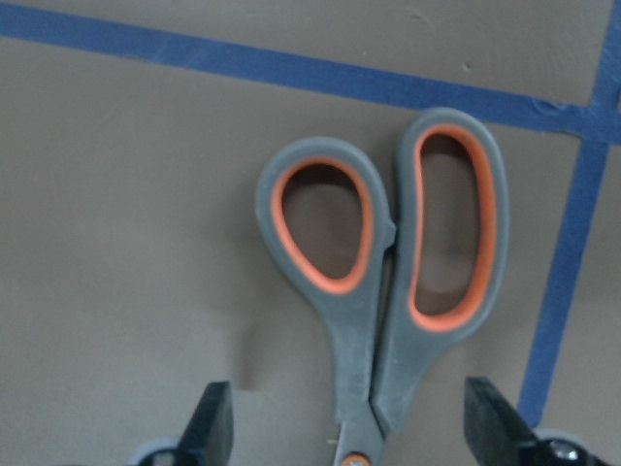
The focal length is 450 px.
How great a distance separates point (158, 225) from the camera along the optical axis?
0.489ft

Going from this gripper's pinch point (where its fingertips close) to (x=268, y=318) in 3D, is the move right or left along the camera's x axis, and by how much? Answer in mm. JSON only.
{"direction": "left", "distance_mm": 27}

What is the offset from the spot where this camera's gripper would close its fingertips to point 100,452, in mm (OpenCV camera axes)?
(-88, 21, 1)

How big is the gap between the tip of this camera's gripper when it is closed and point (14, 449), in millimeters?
121

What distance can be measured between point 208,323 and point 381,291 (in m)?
0.060

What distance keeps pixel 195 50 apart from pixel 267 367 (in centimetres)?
10.7

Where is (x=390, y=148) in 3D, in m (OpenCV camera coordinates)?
(0.025, -0.028, 0.145)

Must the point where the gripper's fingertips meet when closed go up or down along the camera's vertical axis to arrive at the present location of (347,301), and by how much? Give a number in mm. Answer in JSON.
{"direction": "up", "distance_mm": 36}

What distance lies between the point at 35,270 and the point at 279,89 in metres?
0.102

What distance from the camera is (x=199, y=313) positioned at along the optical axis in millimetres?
154

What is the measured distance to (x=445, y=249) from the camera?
5.91 inches

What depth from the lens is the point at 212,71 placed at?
14.2 cm

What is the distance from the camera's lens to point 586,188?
147 millimetres

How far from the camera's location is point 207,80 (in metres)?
0.142

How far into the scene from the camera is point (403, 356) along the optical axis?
151 millimetres

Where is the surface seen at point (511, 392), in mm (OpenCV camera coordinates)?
(70, 55, 158)

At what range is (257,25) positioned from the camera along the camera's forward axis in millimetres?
140

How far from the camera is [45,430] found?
0.160m

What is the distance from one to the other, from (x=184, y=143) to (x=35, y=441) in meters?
0.120

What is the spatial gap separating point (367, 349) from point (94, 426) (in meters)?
0.101

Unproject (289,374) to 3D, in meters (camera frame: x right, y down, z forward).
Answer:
(-0.008, 0.049, 0.157)

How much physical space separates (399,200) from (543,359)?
0.076 m
